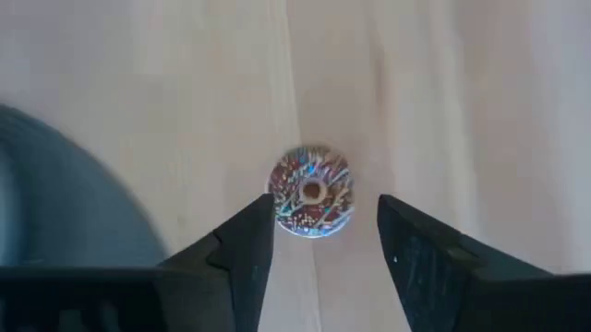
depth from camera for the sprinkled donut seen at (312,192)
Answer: Approximately 16.9cm
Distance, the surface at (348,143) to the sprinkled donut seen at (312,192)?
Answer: Approximately 3.5cm
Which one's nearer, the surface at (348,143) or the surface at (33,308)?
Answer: The surface at (33,308)
